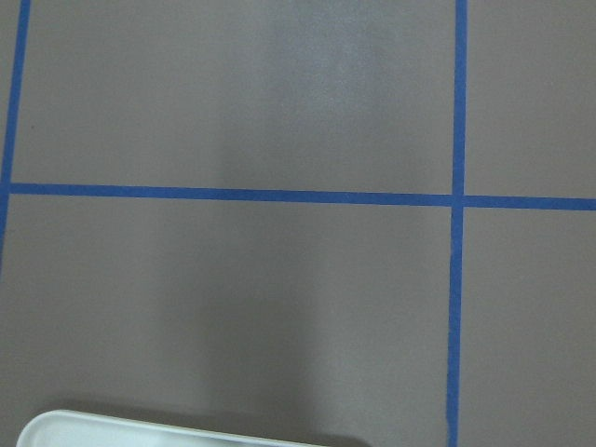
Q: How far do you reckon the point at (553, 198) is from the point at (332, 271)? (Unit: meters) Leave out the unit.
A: 0.193
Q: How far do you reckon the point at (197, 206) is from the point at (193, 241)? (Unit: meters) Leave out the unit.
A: 0.030
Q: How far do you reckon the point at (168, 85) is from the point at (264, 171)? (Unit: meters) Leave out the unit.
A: 0.112
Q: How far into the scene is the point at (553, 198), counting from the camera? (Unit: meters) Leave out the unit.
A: 0.356
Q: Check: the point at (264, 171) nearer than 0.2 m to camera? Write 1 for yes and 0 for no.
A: 0
